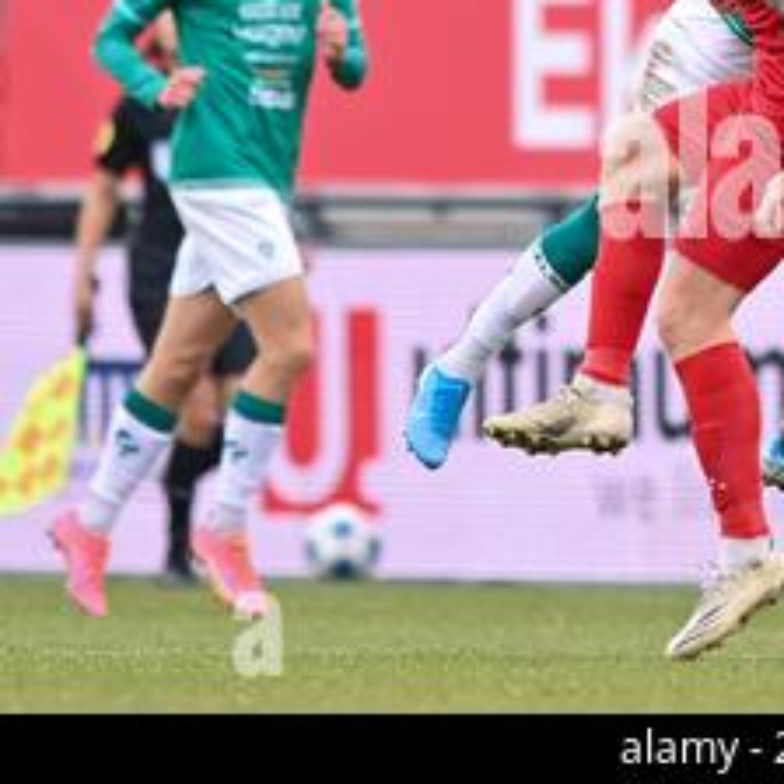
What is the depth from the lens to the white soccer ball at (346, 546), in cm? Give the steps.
Edge pixels: (302, 541), (381, 541)
True size parallel to the image plane ≈ 28.5 cm
Size in the image = 381 − 302 = 79 px
Focal length ≈ 4570 px
Depth = focal length × true size ÷ size in the image = 4570 × 28.5 ÷ 79 = 1648.7 cm
